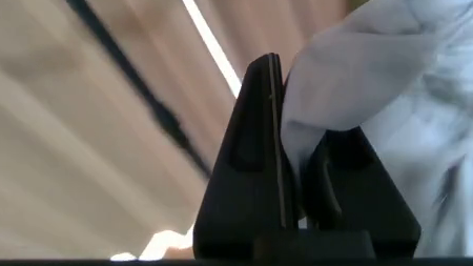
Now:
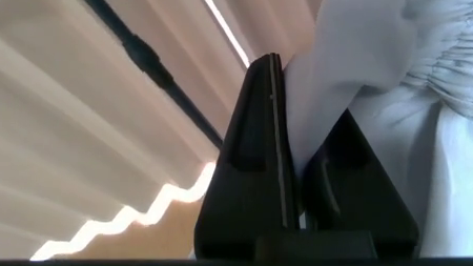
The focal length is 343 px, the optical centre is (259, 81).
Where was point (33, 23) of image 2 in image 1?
[54, 75]
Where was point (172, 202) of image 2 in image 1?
[169, 249]
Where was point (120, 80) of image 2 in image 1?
[128, 127]
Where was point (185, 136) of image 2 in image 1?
[184, 181]
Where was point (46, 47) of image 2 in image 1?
[64, 97]
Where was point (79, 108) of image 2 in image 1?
[86, 154]
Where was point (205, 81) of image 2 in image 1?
[209, 130]
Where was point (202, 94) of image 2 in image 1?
[205, 142]
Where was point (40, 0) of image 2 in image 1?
[64, 54]
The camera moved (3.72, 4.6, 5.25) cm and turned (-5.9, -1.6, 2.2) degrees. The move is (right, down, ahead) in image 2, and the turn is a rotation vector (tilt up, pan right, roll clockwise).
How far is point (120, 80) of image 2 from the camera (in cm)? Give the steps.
Match in image 1: (128, 127)
Lens distortion: small
Corrected for the turn = (128, 127) rotated by (5.9, 1.6, -2.2) degrees = (141, 96)
Parallax in x = 141 - 120 = 21 px
Pixels from centre = 141 - 259 = -118 px
Depth = (focal length * move right - pixels from centre * move ahead) / parallax = (343 * 3.72 - (-118) * 5.25) / 21 = (1275.96 - (-619.5)) / 21 = 1895.46 / 21 = 90.3 cm
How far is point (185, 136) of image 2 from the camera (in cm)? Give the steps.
Match in image 1: (184, 181)
Lens distortion: small
Corrected for the turn = (184, 181) rotated by (5.9, 1.6, -2.2) degrees = (199, 146)
Parallax in x = 199 - 185 = 14 px
Pixels from centre = 199 - 259 = -60 px
Depth = (focal length * move right - pixels from centre * move ahead) / parallax = (343 * 3.72 - (-60) * 5.25) / 14 = (1275.96 - (-315)) / 14 = 1590.96 / 14 = 113.6 cm
